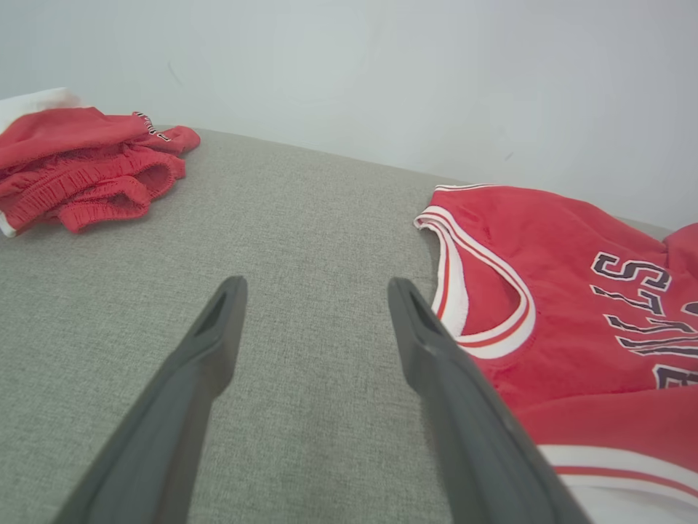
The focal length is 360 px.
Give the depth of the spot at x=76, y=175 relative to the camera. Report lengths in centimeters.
The camera sees the spot at x=76, y=175 at a depth of 22.0 centimetres.
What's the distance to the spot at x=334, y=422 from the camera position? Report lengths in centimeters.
The spot at x=334, y=422 appears at a camera distance of 16.8 centimetres.
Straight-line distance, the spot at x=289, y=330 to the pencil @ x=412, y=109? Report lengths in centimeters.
I don't see any pencil in this image.
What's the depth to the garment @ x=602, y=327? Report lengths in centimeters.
The range from the camera to the garment @ x=602, y=327 is 25.1 centimetres.
